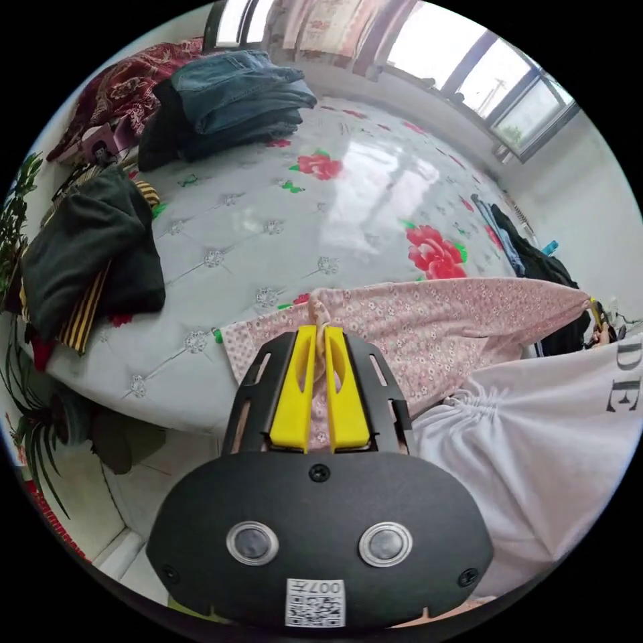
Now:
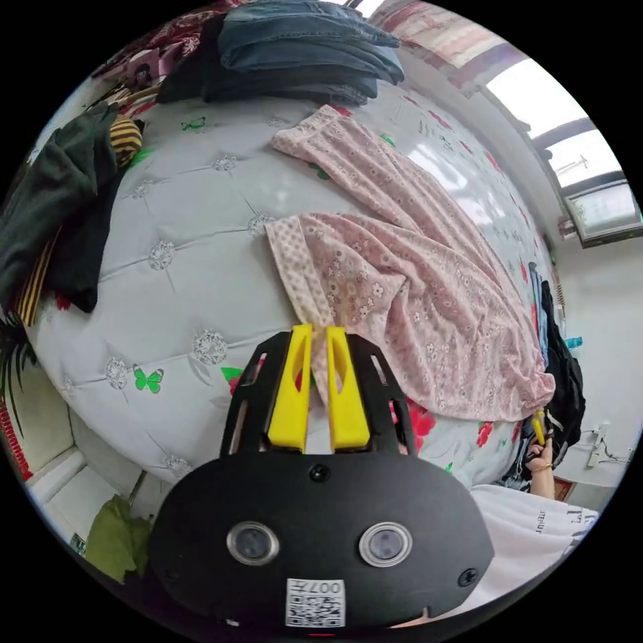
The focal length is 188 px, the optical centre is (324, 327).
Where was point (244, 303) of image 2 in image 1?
[280, 269]
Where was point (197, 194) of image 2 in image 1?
[225, 220]
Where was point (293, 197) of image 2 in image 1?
[285, 209]
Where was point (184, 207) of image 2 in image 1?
[219, 229]
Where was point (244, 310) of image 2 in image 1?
[282, 273]
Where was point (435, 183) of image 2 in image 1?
[373, 172]
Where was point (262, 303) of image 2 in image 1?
[290, 267]
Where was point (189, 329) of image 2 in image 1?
[249, 292]
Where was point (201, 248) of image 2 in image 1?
[242, 248]
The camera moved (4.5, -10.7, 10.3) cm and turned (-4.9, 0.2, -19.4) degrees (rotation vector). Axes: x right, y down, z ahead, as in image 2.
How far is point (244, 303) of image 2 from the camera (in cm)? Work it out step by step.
In image 1: (280, 269)
Lens distortion: small
Without the rotation = (280, 269) rotated by (4.9, -0.2, 19.4) degrees = (303, 239)
Parallax in y = 239 - 303 = -64 px
Pixels from centre = 239 - 327 = -88 px
Depth = (focal length · move down - pixels from centre · move ahead) / parallax = (188 · (-10.7) - (-88) · 10.3) / (-64) = (-2011.6 - (-906.4)) / (-64) = -1105.2 / (-64) = 17.3 cm
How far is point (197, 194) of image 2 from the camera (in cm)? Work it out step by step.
In image 1: (225, 220)
Lens distortion: too large to triangulate
Depth by eye ≈ 15.4 cm
